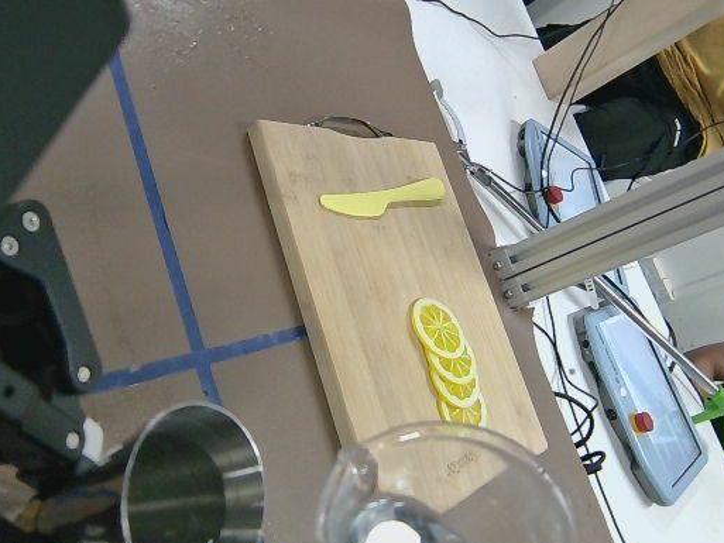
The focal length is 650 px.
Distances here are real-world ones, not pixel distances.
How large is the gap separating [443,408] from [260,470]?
360 millimetres

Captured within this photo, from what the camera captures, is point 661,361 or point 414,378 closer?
point 414,378

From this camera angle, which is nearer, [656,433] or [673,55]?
[656,433]

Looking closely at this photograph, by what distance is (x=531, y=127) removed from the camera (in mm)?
1115

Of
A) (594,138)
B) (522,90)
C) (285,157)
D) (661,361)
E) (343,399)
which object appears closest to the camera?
(343,399)

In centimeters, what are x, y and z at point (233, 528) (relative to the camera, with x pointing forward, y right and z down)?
(19.0, -3.6, 7.3)

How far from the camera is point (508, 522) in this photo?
13.6cm

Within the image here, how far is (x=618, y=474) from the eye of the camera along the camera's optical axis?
925 mm

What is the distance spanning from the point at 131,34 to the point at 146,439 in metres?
0.392

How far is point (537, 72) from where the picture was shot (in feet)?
4.259

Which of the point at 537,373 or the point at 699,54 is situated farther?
the point at 699,54

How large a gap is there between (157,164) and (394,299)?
0.217m

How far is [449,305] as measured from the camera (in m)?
0.599

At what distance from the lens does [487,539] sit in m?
0.137

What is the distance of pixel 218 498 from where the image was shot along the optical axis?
0.194 meters

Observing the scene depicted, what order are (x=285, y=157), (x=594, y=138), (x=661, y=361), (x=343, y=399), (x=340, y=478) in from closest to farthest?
(x=340, y=478)
(x=343, y=399)
(x=285, y=157)
(x=661, y=361)
(x=594, y=138)

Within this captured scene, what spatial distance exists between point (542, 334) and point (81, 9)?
2.868 ft

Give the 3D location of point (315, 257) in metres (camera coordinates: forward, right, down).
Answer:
(0.504, -0.036, -0.011)

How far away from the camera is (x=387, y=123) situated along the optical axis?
0.670 meters

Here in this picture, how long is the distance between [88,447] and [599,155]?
1375 mm

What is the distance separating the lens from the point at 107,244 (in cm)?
40.7

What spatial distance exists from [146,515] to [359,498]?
0.271ft

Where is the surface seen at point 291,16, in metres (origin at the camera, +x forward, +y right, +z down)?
(0.624, -0.068, -0.247)
